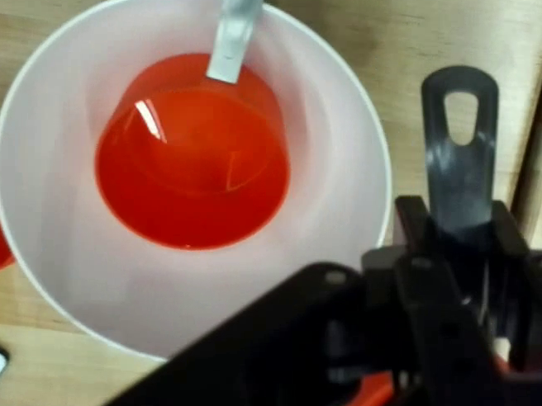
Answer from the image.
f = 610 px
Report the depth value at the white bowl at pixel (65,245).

Approximately 0.308 m.

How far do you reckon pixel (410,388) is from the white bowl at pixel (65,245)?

About 0.246 m, straight-line.

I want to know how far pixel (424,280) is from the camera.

0.120 m or so.

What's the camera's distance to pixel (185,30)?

That's 0.280 m.

